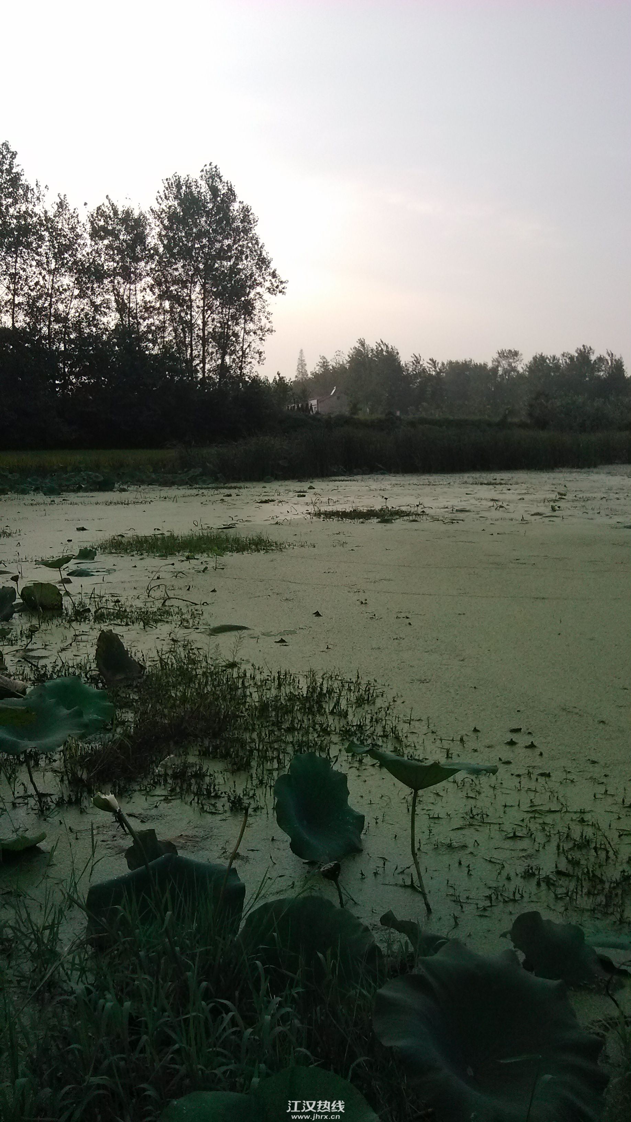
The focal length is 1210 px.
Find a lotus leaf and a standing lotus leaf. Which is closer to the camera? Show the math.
Lotus leaf: pixel (167, 890), depth ≈ 314.0 cm
Standing lotus leaf: pixel (418, 783), depth ≈ 352.5 cm
Comparison: 314.0 < 352.5
Closer: lotus leaf
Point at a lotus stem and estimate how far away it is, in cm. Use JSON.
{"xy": [414, 853], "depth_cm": 350.5}
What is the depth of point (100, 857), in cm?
370.2
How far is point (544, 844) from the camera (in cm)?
376.1
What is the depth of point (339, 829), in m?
3.709
